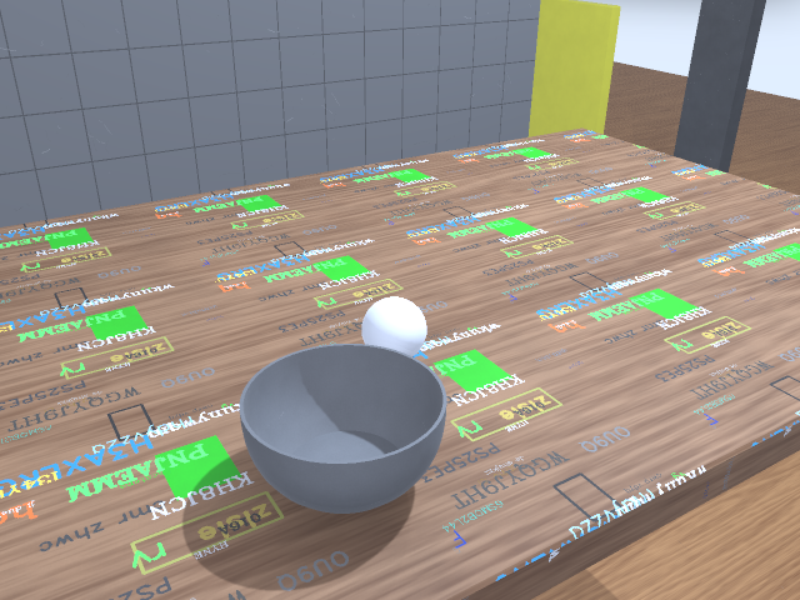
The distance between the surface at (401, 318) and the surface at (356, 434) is 9cm.
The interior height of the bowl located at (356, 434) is 5cm.
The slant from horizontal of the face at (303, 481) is 84 degrees.
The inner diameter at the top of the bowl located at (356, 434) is 10cm.
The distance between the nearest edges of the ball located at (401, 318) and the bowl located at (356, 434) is 5cm.
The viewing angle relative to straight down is 63 degrees.
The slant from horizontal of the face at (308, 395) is 68 degrees.
